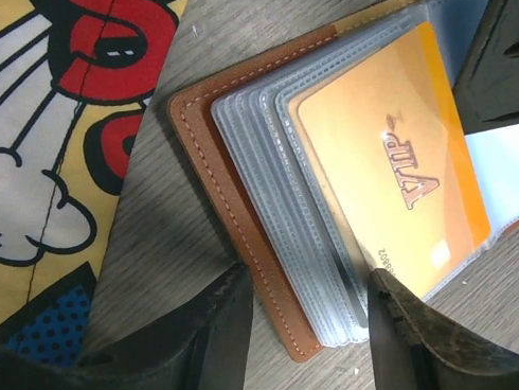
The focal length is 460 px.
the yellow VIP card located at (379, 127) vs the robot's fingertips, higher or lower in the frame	higher
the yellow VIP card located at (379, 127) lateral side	right
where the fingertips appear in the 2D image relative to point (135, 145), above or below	below
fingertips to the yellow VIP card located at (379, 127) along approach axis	3 cm
